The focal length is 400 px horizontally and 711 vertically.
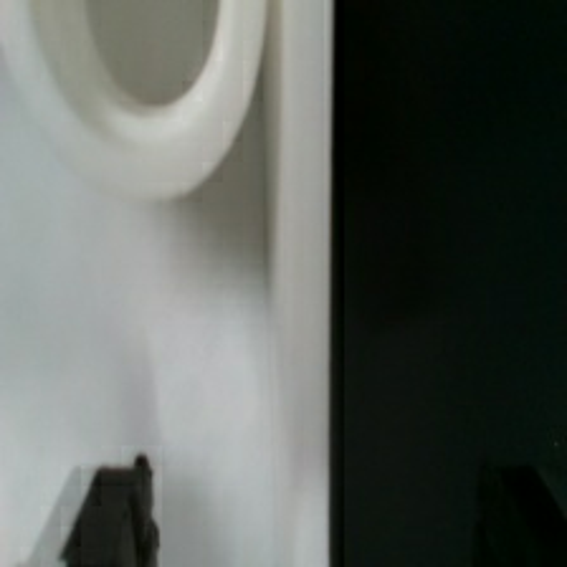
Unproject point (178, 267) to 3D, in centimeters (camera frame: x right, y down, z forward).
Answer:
(-2.2, -0.1, 8.2)

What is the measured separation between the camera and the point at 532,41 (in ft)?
0.314

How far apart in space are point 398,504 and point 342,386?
2.9 centimetres

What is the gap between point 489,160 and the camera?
99 millimetres

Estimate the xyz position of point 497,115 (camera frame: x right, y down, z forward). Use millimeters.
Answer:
(51, -22, 97)

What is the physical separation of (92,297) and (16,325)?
1.4 centimetres

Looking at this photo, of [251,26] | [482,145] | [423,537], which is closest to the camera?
[251,26]

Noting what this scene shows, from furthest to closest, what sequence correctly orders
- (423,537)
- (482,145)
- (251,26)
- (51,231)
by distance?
(423,537)
(482,145)
(51,231)
(251,26)

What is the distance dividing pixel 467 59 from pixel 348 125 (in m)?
0.029

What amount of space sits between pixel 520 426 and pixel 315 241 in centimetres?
9.2

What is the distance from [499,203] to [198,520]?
0.285ft

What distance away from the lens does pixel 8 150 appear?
2.81 inches

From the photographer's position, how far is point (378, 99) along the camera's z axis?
90 mm

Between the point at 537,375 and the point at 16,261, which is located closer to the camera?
the point at 16,261

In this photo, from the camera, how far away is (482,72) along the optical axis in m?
0.094

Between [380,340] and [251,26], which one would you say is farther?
[380,340]

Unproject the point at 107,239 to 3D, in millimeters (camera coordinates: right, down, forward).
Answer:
(-35, -4, 78)

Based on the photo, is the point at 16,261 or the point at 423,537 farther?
the point at 423,537

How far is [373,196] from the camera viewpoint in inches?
3.71

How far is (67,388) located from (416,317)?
0.081 metres

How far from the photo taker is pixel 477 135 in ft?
0.318

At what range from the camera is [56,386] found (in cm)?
8.1

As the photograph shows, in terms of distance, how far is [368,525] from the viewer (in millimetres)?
113
